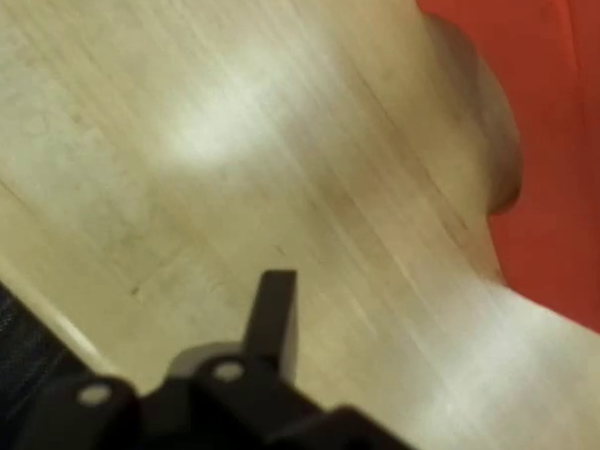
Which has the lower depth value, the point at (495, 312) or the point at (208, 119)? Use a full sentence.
Comparing the point at (495, 312) with the point at (208, 119), the nearer to the camera is the point at (208, 119).

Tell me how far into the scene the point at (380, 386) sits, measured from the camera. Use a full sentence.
Along the camera's viewing axis, the point at (380, 386) is 0.276 m out.

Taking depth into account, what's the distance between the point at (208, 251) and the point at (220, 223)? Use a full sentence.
Going straight from the point at (208, 251) to the point at (220, 223) covers 0.010 m.

